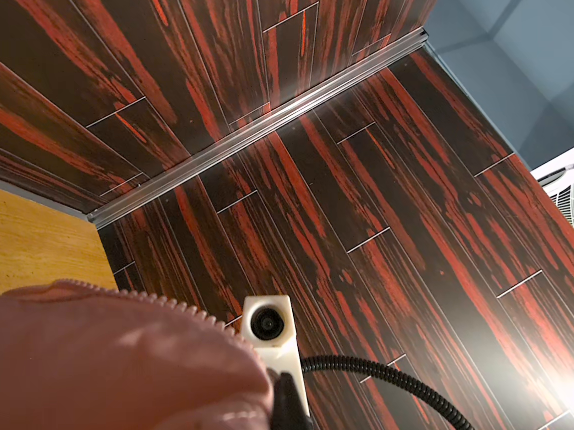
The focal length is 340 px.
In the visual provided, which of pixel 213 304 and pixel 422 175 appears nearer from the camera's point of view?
pixel 213 304

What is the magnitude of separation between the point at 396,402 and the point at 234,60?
2.292 feet

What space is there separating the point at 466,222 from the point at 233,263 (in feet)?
1.734

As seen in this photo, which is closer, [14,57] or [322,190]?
[14,57]

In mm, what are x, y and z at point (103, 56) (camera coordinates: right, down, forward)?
(-252, -204, 438)

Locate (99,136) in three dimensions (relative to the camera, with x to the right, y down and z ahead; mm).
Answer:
(-333, -129, 570)

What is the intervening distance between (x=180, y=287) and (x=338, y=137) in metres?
0.506

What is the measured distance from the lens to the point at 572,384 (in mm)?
716

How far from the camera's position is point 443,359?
727mm

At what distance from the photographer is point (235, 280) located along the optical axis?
2.513 ft

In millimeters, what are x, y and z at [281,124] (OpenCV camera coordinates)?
(-15, -214, 844)

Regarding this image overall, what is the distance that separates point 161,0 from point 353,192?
542 millimetres

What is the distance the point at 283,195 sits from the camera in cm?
80.6

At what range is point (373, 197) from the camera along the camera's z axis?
797mm

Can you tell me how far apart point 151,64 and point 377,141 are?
1.784ft

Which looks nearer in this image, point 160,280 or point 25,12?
point 25,12

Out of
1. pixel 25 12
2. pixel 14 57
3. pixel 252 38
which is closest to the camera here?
pixel 25 12

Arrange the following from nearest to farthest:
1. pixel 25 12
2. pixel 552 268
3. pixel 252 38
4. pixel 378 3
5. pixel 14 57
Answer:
pixel 25 12, pixel 14 57, pixel 252 38, pixel 378 3, pixel 552 268

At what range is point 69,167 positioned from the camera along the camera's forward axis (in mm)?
600

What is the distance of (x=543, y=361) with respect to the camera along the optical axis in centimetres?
72.5

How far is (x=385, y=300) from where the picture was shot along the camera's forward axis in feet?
2.459

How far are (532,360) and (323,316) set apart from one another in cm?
42.1

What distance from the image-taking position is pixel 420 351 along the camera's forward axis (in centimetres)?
73.0
